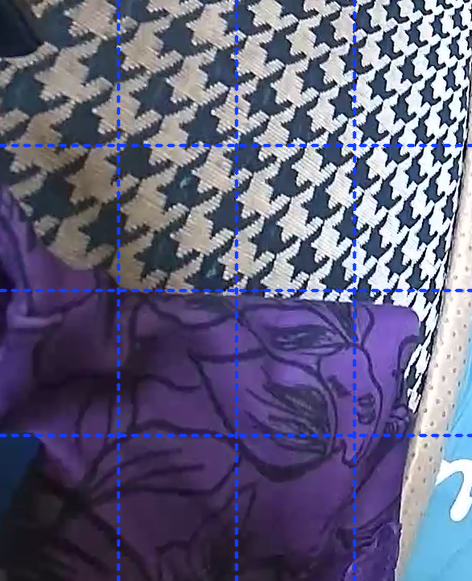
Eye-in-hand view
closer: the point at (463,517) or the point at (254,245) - the point at (254,245)
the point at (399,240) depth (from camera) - 0.293m
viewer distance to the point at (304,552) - 0.211m
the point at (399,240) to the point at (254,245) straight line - 0.101m
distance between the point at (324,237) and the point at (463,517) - 0.198m
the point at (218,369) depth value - 0.184m
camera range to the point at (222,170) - 0.214m
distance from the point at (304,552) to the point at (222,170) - 0.145m
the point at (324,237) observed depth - 0.252m
